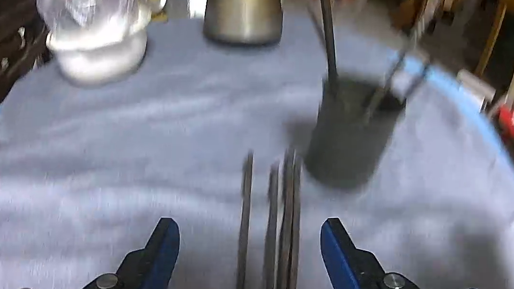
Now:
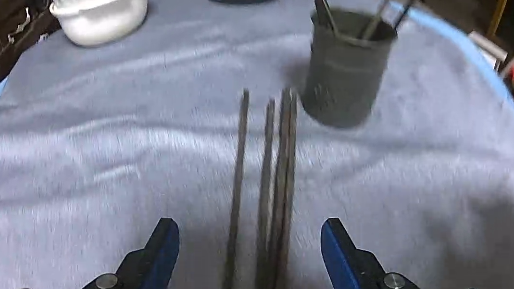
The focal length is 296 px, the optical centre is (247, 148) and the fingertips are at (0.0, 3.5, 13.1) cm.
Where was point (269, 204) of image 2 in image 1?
[273, 273]
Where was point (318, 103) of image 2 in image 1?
[321, 165]
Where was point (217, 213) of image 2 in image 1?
[222, 281]
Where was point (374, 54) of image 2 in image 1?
[380, 124]
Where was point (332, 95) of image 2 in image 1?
[335, 160]
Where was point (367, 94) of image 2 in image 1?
[370, 162]
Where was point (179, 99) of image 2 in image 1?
[179, 156]
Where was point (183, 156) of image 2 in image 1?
[186, 220]
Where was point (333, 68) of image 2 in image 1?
[338, 135]
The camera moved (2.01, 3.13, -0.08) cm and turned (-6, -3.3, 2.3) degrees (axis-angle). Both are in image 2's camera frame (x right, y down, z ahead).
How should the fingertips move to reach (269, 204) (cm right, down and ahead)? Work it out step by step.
In image 1: (273, 273)
Lens distortion: too large to triangulate
Depth ≈ 22.8 cm
Right of the camera = (x − centre x) × depth / focal length = (269 − 247) × 22.8 / 296 = 1.7 cm
Down from the camera = (y − centre y) × depth / focal length = (204 − 148) × 22.8 / 296 = 4.3 cm
From the fingertips = (right, down, depth) − fingertips = (1.7, 4.3, 22.8) − (0.0, 3.5, 13.1) = (1.7, 0.8, 9.7) cm
Between the fingers? no
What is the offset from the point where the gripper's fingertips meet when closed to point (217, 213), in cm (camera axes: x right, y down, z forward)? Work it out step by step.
In image 1: (222, 281)
Lens distortion: too large to triangulate
Depth ≈ 22.4 cm
Right of the camera = (x − centre x) × depth / focal length = (217 − 247) × 22.4 / 296 = -2.3 cm
Down from the camera = (y − centre y) × depth / focal length = (213 − 148) × 22.4 / 296 = 4.9 cm
From the fingertips = (right, down, depth) − fingertips = (-2.3, 4.9, 22.4) − (0.0, 3.5, 13.1) = (-2.3, 1.4, 9.3) cm
Between the fingers? no
